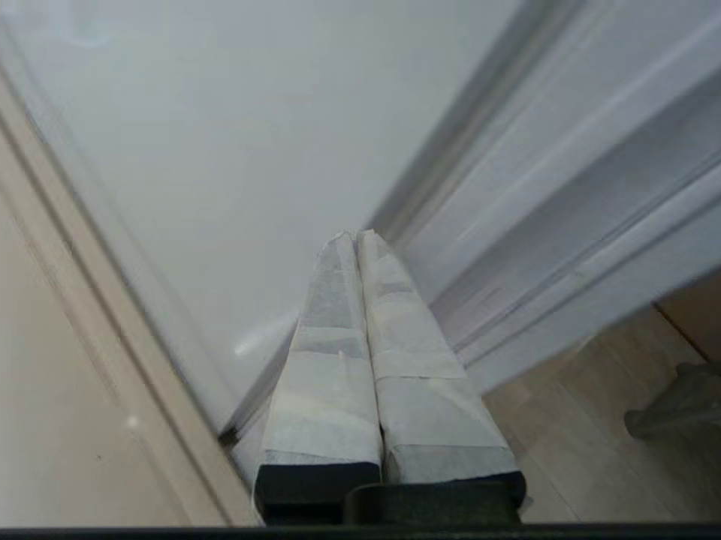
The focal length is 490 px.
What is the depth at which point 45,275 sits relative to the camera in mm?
307

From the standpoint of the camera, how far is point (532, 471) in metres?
1.124

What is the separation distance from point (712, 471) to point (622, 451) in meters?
0.294

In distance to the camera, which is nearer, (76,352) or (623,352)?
(76,352)

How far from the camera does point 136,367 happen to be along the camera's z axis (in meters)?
0.291

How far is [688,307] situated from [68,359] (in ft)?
5.113

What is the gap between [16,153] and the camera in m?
0.325

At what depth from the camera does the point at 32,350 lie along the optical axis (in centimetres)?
28.1

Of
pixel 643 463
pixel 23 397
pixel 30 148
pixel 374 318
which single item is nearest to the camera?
pixel 374 318

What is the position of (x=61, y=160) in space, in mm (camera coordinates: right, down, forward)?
(-208, -77, 319)

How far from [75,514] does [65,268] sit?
15.2cm

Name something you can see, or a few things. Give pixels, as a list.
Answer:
- long recessed groove [620, 194]

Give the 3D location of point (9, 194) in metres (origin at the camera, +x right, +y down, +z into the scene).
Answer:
(-0.245, -0.053, 0.317)

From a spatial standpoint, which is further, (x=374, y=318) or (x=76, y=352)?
(x=76, y=352)

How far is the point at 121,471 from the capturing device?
0.268 meters

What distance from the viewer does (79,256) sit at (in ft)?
1.017

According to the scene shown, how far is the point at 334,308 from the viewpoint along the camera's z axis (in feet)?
0.344
